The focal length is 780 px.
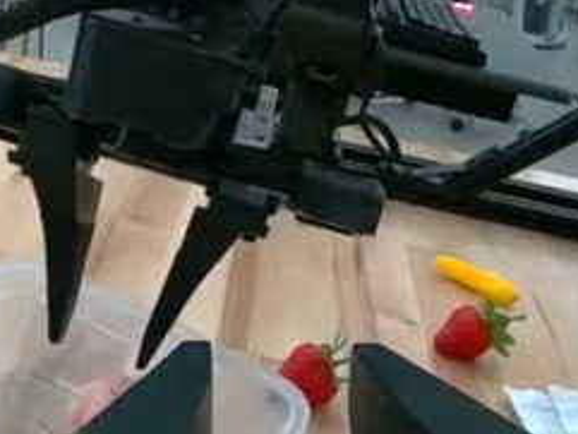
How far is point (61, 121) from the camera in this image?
0.273 meters

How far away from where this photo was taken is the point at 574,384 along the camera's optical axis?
1.671 ft

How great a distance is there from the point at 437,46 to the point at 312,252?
393 millimetres

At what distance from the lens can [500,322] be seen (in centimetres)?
51.6

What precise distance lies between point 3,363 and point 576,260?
50.6 centimetres

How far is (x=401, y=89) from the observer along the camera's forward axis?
0.878 metres

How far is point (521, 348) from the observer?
53.1 centimetres

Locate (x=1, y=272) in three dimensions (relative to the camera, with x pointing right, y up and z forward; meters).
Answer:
(-0.135, -0.026, 0.351)

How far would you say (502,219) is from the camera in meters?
0.719

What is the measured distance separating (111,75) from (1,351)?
0.583 ft

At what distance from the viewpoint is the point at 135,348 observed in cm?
34.9

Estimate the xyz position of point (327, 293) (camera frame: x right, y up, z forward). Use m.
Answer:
(0.024, -0.052, 0.528)

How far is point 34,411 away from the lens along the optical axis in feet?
1.121

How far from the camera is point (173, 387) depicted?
3.44 inches

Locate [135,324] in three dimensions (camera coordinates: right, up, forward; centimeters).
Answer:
(-7.1, -5.0, 35.0)
